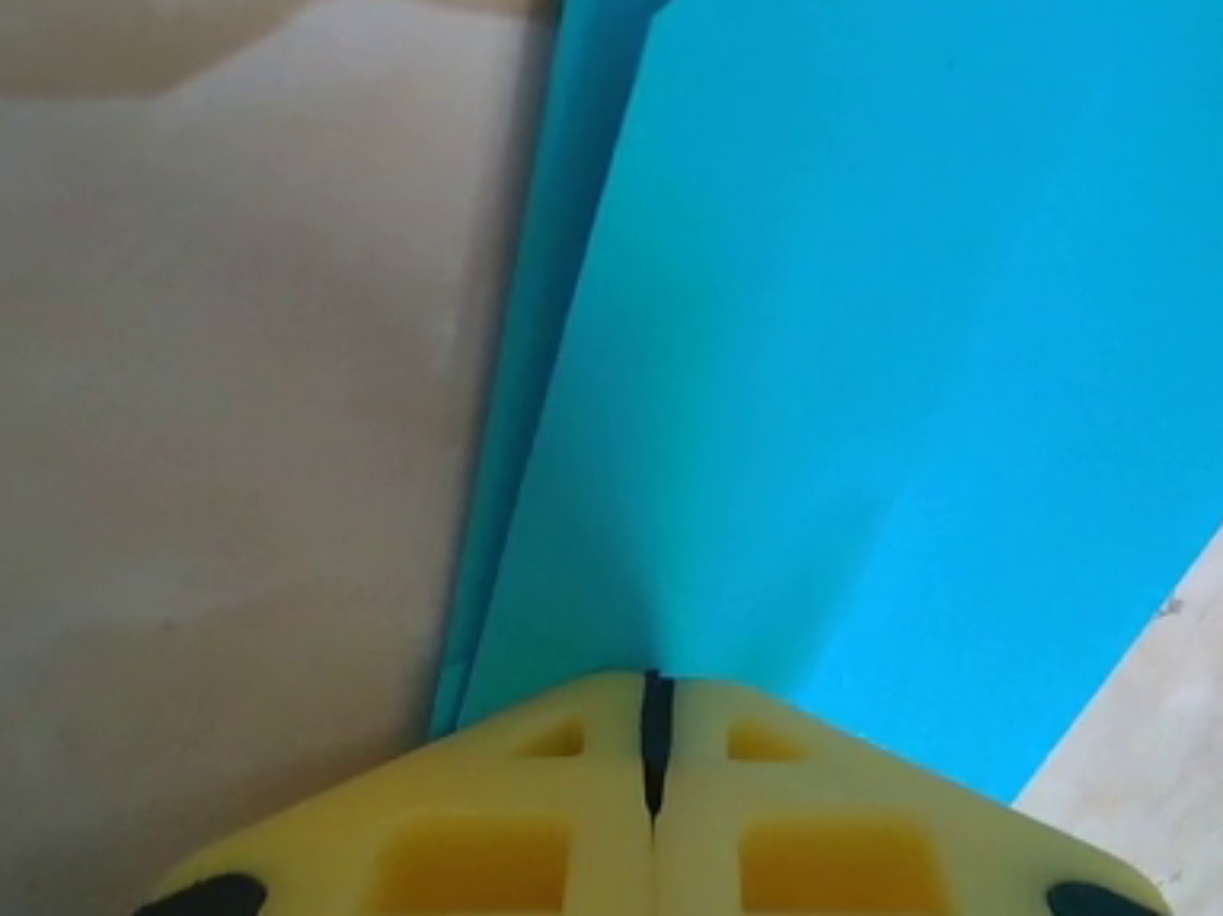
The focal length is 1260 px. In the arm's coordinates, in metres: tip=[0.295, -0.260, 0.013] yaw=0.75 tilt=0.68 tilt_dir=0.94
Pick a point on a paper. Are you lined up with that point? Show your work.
Paper: at (889, 451)
Where the gripper would land, going straight down: (636, 731)
Gap right in the picture: about 0.023 m
Gap up in the picture: about 0.018 m
Picture right, in the arm's axes = (cos(yaw), sin(yaw)) = (cos(0.75), sin(0.75)) = (0.732, 0.682)
Picture up, in the arm's axes = (-sin(yaw), cos(yaw)) = (-0.682, 0.732)
Move = gap right * picture right + gap up * picture up = 0.023 * (0.732, 0.682) + 0.018 * (-0.682, 0.732) = (0.005, 0.029) m
New position = tip + move = (0.295, -0.260) + (0.005, 0.029) = (0.300, -0.231) m
Distance to move = sqrt(0.005^2 + 0.029^2) = 0.029 m
Lined up (within 0.02 m)? 0.029 >= 0.02, so no
